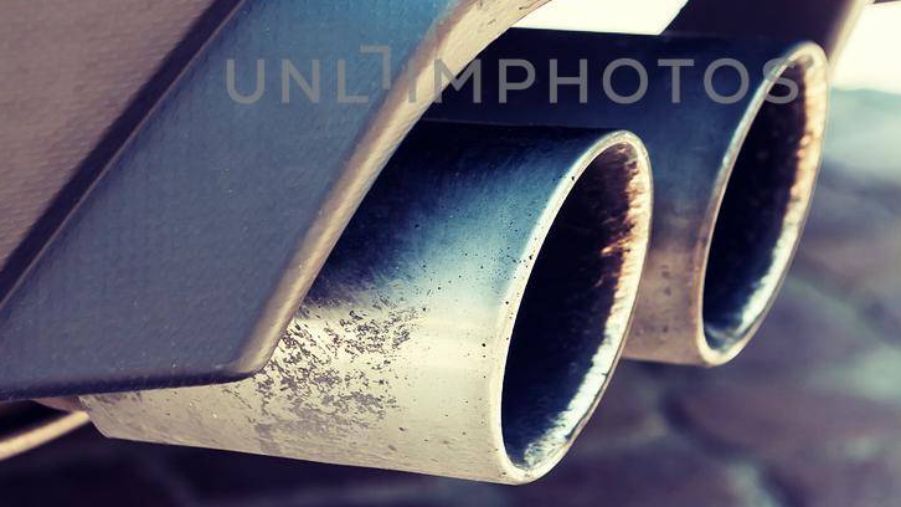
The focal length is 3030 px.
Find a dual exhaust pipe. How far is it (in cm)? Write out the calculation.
Location: (533, 256)
Opposite edges: (116, 435), (824, 77)
Size in the image = sqrt((824 - 116)^2 + (435 - 77)^2) = 793 px
Physical size ≈ 22.5 cm
Distance = focal length * physical size / size in the image = 3030 * 22.5 / 793 = 86.0 cm
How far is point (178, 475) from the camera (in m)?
1.21
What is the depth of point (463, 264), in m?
0.81
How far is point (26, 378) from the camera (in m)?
0.77
